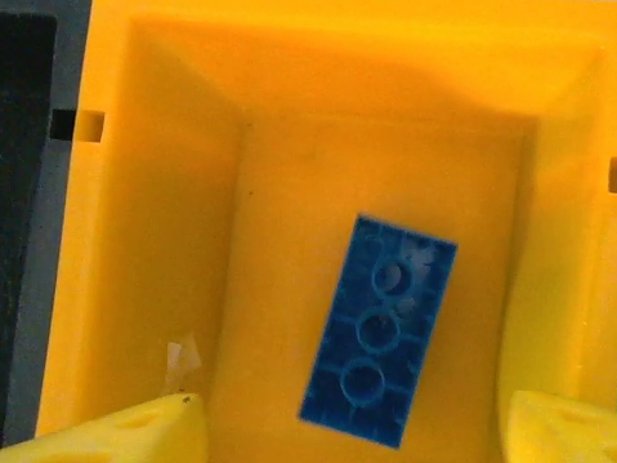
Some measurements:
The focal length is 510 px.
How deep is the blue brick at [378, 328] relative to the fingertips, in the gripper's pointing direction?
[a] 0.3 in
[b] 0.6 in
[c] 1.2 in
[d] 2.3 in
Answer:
d
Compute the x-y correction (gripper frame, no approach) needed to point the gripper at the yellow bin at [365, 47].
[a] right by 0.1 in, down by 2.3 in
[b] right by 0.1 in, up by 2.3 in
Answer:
b
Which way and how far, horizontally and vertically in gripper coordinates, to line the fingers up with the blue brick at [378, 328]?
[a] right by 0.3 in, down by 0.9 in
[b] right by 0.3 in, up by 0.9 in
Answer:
a
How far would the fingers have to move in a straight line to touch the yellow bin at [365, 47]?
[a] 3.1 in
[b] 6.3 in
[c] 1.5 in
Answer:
a
